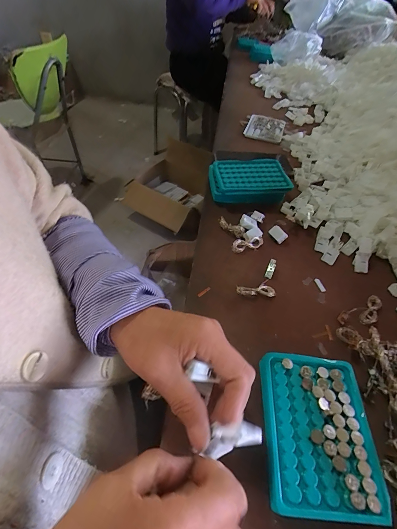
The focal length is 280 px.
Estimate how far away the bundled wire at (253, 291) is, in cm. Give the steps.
Edge pixels: (236, 289), (275, 292)
Actual size ~ 5.5 cm
Size in pixels = sqrt((275 - 236)**2 + (292 - 289)**2) = 39 px
Depth = focal length * actual size / size in pixels = 280 * 5.5 / 39 = 39.5 cm
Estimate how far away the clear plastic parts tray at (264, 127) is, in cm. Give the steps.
Edge pixels: (246, 124), (283, 133)
Actual size ~ 9.9 cm
Size in pixels = sqrt((283 - 246)**2 + (133 - 124)**2) = 38 px
Depth = focal length * actual size / size in pixels = 280 * 9.9 / 38 = 72.9 cm
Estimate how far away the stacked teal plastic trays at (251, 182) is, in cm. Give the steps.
Edge pixels: (208, 181), (291, 181)
Actual size ~ 15.9 cm
Size in pixels = 291 - 208 = 83 px
Depth = focal length * actual size / size in pixels = 280 * 15.9 / 83 = 53.6 cm
